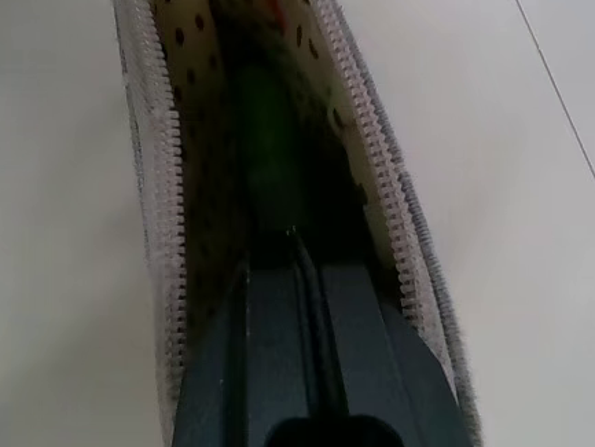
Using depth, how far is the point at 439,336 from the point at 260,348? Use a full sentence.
The Euclidean distance from the point at 439,336 to the point at 260,348 measures 28 millimetres.
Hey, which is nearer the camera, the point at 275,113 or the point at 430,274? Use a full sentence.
Between the point at 430,274 and the point at 275,113, the nearer to the camera turns out to be the point at 430,274.
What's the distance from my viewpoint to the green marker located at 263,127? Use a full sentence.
The range from the camera to the green marker located at 263,127 is 119 millimetres.
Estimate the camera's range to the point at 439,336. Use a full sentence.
From the viewpoint of this photo, the point at 439,336 is 79 millimetres away.
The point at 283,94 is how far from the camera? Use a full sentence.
Along the camera's viewing axis, the point at 283,94 is 123 millimetres out.
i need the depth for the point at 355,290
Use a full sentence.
The distance from the camera to the point at 355,290 is 74 millimetres.
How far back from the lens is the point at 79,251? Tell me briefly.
The depth of the point at 79,251 is 177 millimetres.
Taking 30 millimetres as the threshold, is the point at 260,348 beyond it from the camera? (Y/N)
Y.
